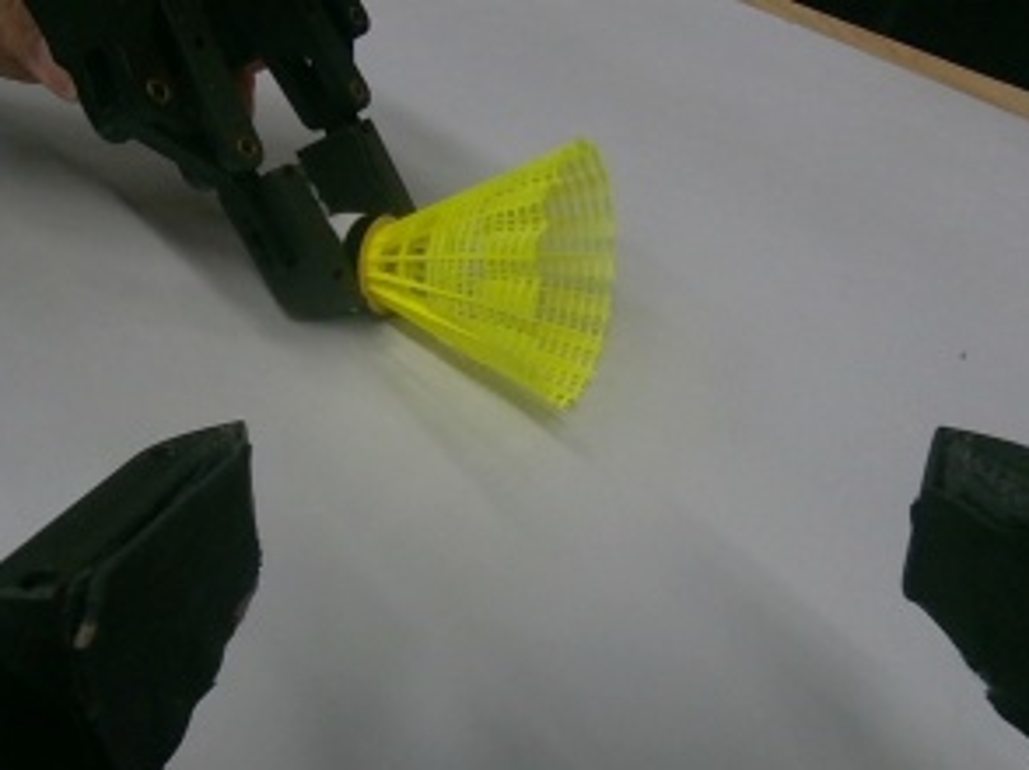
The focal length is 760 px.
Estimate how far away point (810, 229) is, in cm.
27.0
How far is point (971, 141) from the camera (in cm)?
32.8
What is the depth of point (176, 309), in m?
0.21
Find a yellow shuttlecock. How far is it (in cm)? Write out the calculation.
Pixel: (491, 267)
Edges: (467, 189), (554, 403)
Size in pixels = √((554 - 467)² + (403 - 189)²) = 231 px
Actual size ≈ 5.7 cm
Distance = focal length × actual size / size in pixels = 760 × 5.7 / 231 = 18.8 cm
